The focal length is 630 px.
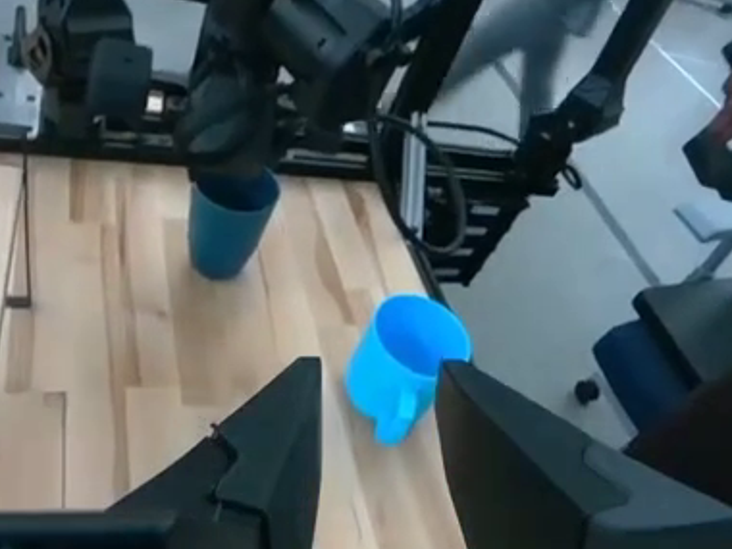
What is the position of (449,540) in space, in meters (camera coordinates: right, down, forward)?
(0.067, 0.215, 0.508)

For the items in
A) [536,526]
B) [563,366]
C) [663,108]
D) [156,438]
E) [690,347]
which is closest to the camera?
[536,526]

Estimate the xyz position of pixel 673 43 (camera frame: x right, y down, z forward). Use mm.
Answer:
(2153, -1628, 4509)

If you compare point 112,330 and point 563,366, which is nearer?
point 112,330

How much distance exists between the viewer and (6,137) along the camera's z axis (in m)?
0.597

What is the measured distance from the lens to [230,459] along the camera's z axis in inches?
2.65

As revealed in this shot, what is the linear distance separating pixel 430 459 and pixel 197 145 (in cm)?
33.2

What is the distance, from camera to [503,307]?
6.884ft

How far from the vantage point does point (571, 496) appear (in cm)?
6.2

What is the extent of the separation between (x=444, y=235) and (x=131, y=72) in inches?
21.66

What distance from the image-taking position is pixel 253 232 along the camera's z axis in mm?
557

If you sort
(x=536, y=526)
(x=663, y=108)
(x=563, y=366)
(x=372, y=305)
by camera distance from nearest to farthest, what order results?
(x=536, y=526) < (x=372, y=305) < (x=563, y=366) < (x=663, y=108)

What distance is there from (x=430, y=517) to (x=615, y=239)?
237.4cm

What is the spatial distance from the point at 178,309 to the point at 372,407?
198 millimetres

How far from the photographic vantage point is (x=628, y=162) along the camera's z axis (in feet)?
10.418

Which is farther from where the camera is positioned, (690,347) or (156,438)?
(690,347)

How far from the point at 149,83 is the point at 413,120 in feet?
1.287

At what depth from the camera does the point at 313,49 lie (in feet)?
1.144

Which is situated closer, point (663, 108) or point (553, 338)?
point (553, 338)

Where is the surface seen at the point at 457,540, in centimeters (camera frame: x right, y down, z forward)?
(7.4, 21.6, 51.1)

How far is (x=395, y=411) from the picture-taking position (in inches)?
19.87

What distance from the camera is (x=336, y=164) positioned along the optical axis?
0.769 meters

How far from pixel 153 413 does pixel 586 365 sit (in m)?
1.804
